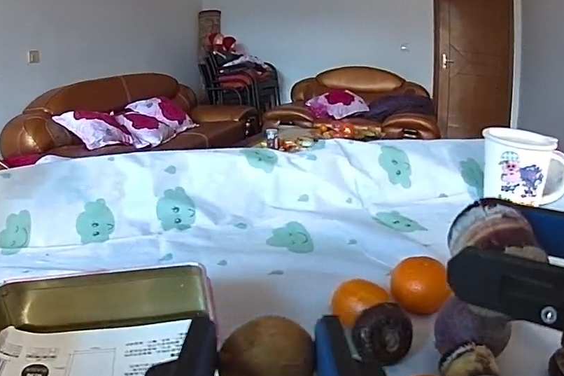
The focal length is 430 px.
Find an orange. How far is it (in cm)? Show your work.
Position in the image: (418, 280)
Opposite edges: (420, 256), (420, 314)
Size in pixels = 314 − 256 = 58 px
Real size ≈ 4.2 cm
Distance = focal length × real size / size in pixels = 430 × 4.2 / 58 = 31.1 cm
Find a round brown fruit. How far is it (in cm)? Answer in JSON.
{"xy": [267, 362], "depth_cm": 10.9}
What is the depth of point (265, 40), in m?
4.45
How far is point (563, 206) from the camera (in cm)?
45.2
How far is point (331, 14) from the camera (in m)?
4.14
